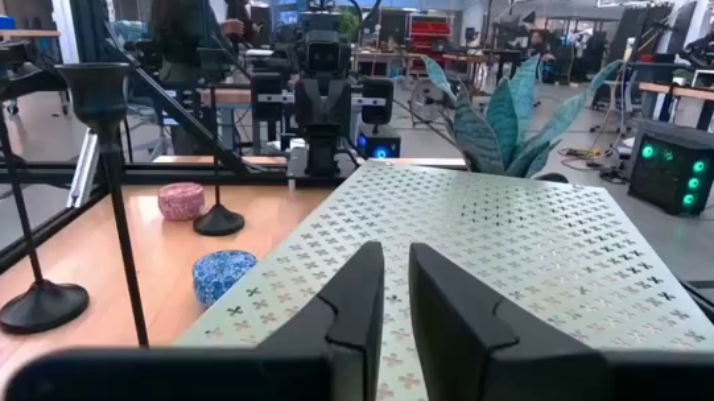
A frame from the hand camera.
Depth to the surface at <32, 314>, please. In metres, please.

0.38 metres

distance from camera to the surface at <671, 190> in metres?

2.97 metres

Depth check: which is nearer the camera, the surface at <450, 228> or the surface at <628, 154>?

the surface at <450, 228>

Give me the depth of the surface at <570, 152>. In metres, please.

4.24 metres

